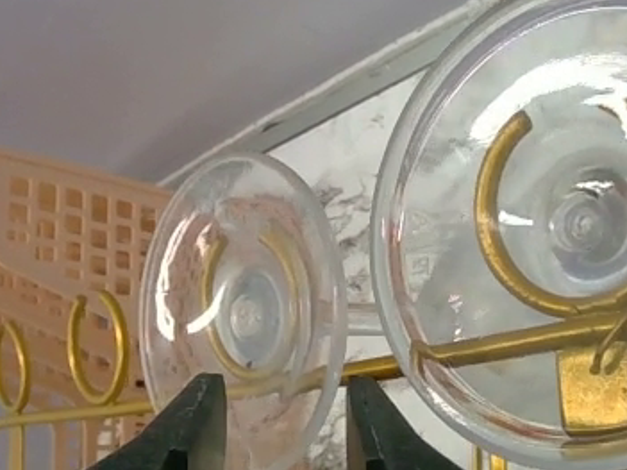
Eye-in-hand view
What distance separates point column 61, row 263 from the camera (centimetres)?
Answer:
Depth: 55.8 centimetres.
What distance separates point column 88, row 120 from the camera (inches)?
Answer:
That's 31.1 inches.
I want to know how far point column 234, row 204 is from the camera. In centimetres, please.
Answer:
That's 16.5 centimetres.
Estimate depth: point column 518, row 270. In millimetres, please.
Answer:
I'd say 118 millimetres.
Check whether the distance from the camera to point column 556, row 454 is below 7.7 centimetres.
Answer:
No
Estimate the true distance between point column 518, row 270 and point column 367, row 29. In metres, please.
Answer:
Close to 0.562 metres.
